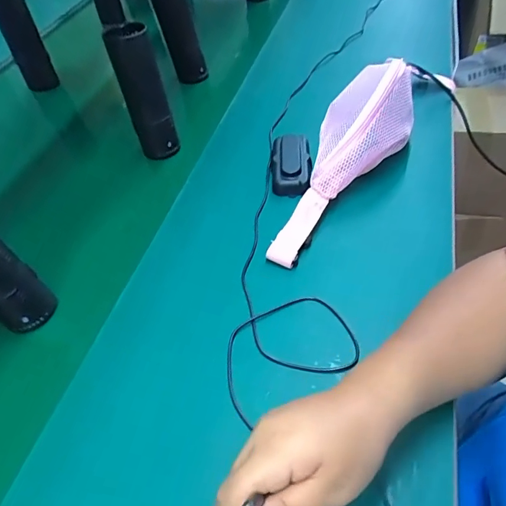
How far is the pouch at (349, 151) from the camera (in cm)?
53.3
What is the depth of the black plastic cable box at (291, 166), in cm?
57.6
